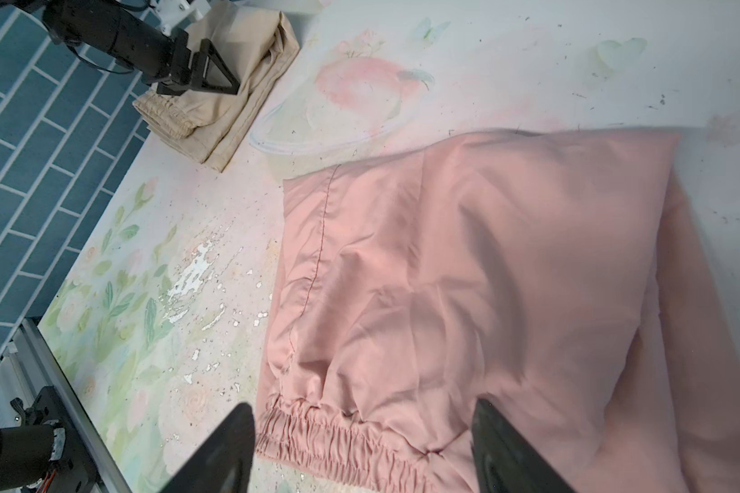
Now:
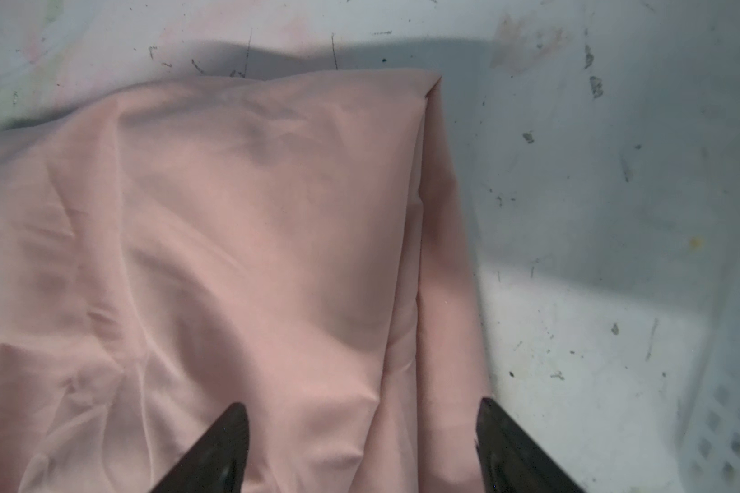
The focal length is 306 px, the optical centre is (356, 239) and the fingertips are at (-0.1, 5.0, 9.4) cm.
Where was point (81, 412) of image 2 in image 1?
[385, 308]
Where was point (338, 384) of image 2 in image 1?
[608, 306]
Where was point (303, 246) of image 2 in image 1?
[584, 208]
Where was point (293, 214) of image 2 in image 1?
[582, 189]
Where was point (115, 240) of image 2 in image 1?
[436, 208]
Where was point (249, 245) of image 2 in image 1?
[546, 205]
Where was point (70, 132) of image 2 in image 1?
[433, 149]
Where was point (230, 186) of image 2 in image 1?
[540, 172]
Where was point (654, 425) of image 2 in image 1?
out of view
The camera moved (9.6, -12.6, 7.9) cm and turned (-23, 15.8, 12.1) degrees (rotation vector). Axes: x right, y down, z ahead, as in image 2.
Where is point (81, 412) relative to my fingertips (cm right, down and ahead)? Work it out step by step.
Match in image 1: (385, 308)
Lens distortion: small
Corrected for the turn = (385, 308) rotated by (23, -15.8, -12.1) degrees = (300, 185)
Shift in y = 185 - 412 = -227 px
Pixels from centre = 185 - 239 = -54 px
Depth = (focal length × move down - pixels from centre × move ahead) / shift = (306 × (-12.6) - (-54) × 7.9) / (-227) = (-3855.6 - (-426.6)) / (-227) = -3429 / (-227) = 15.1 cm
Right of the camera ≈ -13.6 cm
Down from the camera ≈ 8.0 cm
Offset = (right, down, depth) - fingertips = (-13.6, 8.0, 15.1) - (-0.1, 5.0, 9.4) = (-13.5, 3.0, 5.7) cm
Would closing now pinch that exact spot? no
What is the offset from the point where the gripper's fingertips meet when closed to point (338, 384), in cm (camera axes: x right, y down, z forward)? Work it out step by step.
Match in image 1: (608, 306)
Lens distortion: small
Corrected for the turn = (608, 306) rotated by (23, -15.8, -12.1) degrees = (489, 142)
Shift in y = 142 - 384 = -242 px
Pixels from centre = 142 - 239 = -97 px
Depth = (focal length × move down - pixels from centre × move ahead) / shift = (306 × (-12.6) - (-97) × 7.9) / (-242) = (-3855.6 - (-766.3)) / (-242) = -3089.3 / (-242) = 12.8 cm
Right of the camera ≈ -0.8 cm
Down from the camera ≈ 5.7 cm
Offset = (right, down, depth) - fingertips = (-0.8, 5.7, 12.8) - (-0.1, 5.0, 9.4) = (-0.7, 0.7, 3.4) cm
Would closing now pinch that exact spot? no
